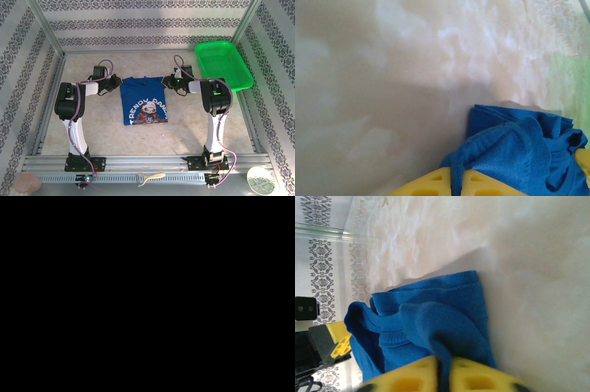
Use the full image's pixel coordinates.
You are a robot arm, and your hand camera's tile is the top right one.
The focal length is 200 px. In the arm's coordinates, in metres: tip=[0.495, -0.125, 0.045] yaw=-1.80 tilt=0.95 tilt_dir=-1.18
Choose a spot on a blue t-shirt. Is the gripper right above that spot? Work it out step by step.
Blue t-shirt: at (519, 152)
Where the gripper would land: (420, 169)
Error right in the picture ≈ 0.039 m
Error up in the picture ≈ 0.009 m
Picture right, in the arm's axes = (cos(yaw), sin(yaw)) = (cos(-1.80), sin(-1.80)) = (-0.227, -0.974)
Picture up, in the arm's axes = (-sin(yaw), cos(yaw)) = (0.974, -0.227)
Move = error right × picture right + error up × picture up = 0.039 × (-0.227, -0.974) + 0.009 × (0.974, -0.227) = (0.000, -0.040) m
Goal = tip + move = (0.495, -0.125) + (0.000, -0.040) = (0.495, -0.165) m
Length of the move = √(0.000² + (-0.040)²) = 0.040 m
Lined up (within 0.02 m)? 0.040 ≥ 0.02, so no
